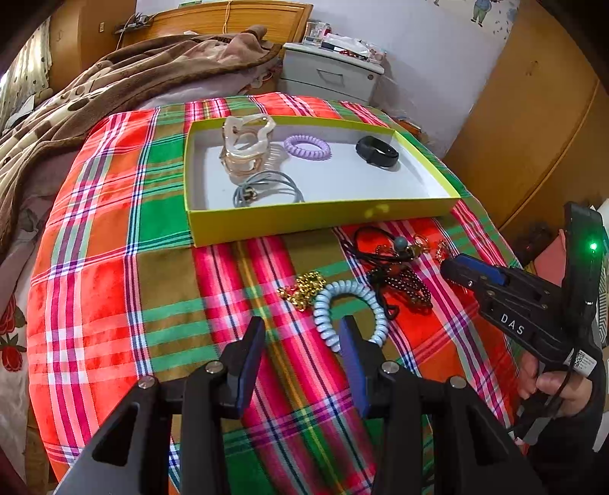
1. How long would a straight line from the yellow-green tray at 305,223 to the surface at 399,398 be? Roughly is fine.
Looks like 13 centimetres.
2. What's the distance from my viewpoint to the yellow-green tray at 305,223? Roughly is fine.
Looks like 17 centimetres.
3. Tell me which of the surface at 106,256 and the surface at 460,318 sits nearer to the lens.
It's the surface at 106,256.
4. depth of the surface at 399,398
Roughly is fine.
Approximately 6 centimetres.
5. How far would I have to move to get from the surface at 394,225 to the surface at 106,256 in a straight line? Roughly is fine.
About 25 centimetres.
